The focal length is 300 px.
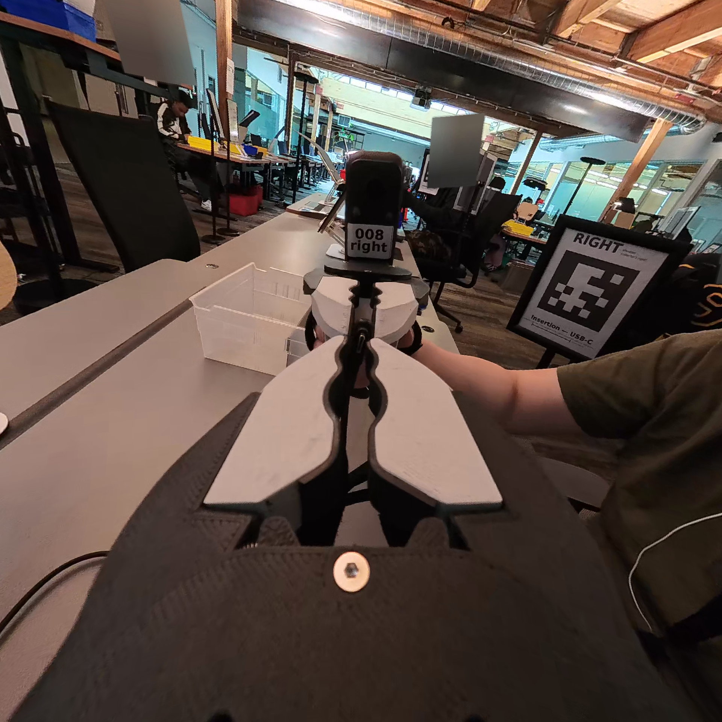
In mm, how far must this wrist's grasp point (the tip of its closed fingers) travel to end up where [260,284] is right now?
524

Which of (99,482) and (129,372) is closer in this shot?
(99,482)

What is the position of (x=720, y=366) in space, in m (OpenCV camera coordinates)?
(0.352, 0.006, 0.296)

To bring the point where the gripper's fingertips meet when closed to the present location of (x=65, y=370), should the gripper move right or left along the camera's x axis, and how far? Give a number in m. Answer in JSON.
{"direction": "left", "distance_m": 0.384}

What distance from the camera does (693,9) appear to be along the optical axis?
3.596m

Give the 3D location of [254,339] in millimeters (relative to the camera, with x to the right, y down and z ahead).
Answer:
(-156, -32, 443)

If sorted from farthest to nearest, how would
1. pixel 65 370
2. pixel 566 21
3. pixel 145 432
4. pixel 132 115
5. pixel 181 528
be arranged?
pixel 566 21
pixel 132 115
pixel 65 370
pixel 145 432
pixel 181 528

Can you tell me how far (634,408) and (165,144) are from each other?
15.696 ft

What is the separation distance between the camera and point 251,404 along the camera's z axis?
0.296ft

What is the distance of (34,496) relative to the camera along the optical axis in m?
0.267

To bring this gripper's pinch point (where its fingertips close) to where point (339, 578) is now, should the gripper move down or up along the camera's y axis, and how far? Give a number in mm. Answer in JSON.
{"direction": "down", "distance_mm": 45}

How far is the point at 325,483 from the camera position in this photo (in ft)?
0.230

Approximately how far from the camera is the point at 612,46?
429.1 centimetres

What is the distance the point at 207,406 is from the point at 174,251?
0.859 meters

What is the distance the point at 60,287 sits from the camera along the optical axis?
1611 millimetres

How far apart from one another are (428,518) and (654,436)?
43.0 cm

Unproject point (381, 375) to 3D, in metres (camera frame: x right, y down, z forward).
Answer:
(0.007, 0.005, 0.101)

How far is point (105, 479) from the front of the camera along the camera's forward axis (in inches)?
11.56

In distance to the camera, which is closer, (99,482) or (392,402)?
(392,402)

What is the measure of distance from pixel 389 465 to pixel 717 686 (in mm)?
434

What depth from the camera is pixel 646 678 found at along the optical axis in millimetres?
42

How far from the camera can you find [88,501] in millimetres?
274

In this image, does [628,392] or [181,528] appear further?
[628,392]

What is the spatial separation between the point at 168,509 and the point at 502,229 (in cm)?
486.0

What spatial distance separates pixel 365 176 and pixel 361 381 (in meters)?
0.155

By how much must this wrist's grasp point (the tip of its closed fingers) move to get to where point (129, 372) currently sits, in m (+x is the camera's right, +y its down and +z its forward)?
(-0.319, 0.024, 0.274)

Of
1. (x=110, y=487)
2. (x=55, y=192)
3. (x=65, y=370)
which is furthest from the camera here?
(x=55, y=192)
